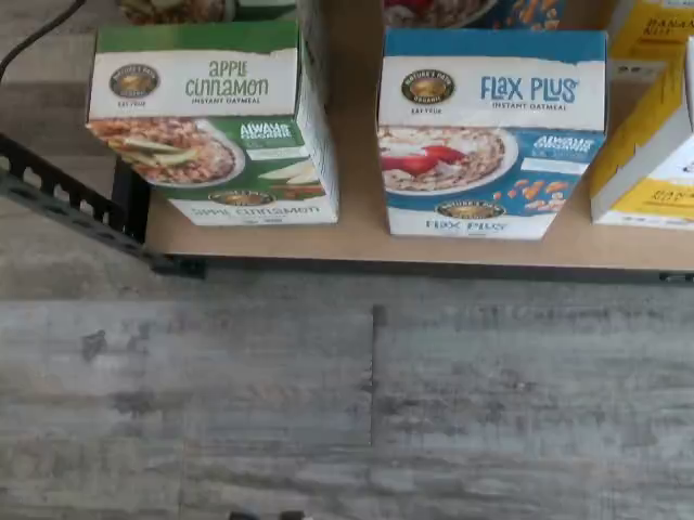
The image puts the spot at pixel column 390, row 171 at a depth of 418 mm.
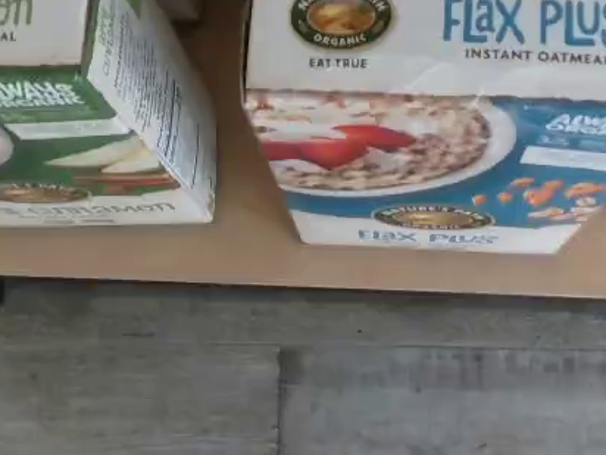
The image puts the spot at pixel column 300, row 309 at a depth of 520 mm.
